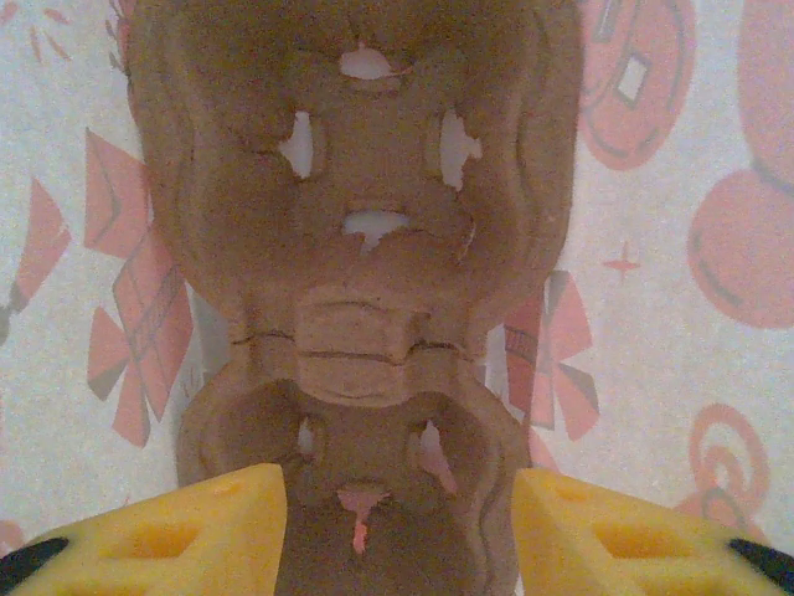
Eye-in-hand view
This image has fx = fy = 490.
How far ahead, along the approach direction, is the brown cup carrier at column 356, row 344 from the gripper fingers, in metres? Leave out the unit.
0.047
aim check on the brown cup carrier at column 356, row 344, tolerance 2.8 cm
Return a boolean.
True
